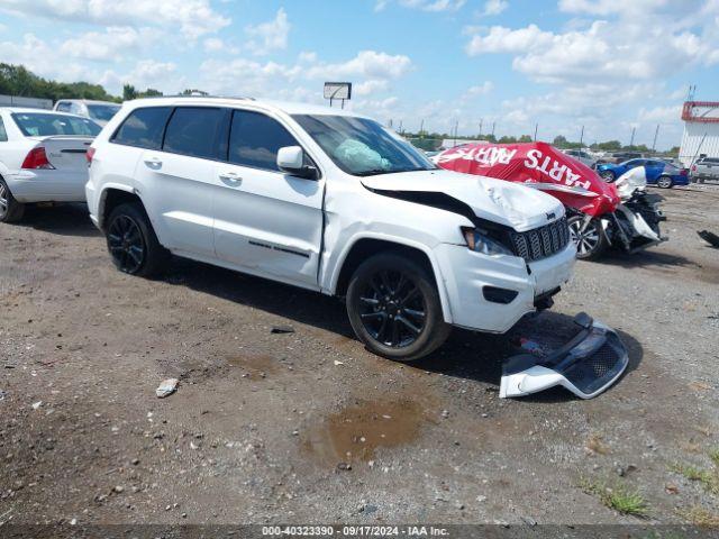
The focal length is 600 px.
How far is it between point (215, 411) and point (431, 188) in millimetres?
2116

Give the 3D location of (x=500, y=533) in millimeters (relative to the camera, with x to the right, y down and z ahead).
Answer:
(652, 1224, 2758)

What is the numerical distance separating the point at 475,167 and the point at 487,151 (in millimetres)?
361

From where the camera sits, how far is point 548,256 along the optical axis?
178 inches

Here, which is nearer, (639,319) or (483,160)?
(639,319)

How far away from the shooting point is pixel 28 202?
832cm

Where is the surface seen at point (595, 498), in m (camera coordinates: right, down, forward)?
(1.21, 1.17, 3.05)

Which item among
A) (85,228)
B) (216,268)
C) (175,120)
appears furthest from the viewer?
(85,228)

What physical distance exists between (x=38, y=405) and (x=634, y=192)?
27.9 ft

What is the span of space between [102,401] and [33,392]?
454 millimetres

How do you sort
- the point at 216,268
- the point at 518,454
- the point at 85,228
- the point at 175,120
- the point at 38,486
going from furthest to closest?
the point at 85,228, the point at 216,268, the point at 175,120, the point at 518,454, the point at 38,486

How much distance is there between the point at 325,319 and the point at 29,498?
293cm

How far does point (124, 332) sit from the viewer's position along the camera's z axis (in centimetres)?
482

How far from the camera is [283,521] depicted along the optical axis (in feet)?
9.03

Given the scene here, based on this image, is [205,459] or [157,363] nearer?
[205,459]

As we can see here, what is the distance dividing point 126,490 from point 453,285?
2.32 meters

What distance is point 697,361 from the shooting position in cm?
500

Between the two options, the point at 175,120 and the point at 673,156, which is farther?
the point at 673,156

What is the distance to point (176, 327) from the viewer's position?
5.01 m

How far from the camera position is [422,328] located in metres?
4.30

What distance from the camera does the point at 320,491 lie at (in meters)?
3.00

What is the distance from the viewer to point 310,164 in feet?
15.6

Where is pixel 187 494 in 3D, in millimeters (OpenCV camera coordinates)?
(-840, 1097, 2902)
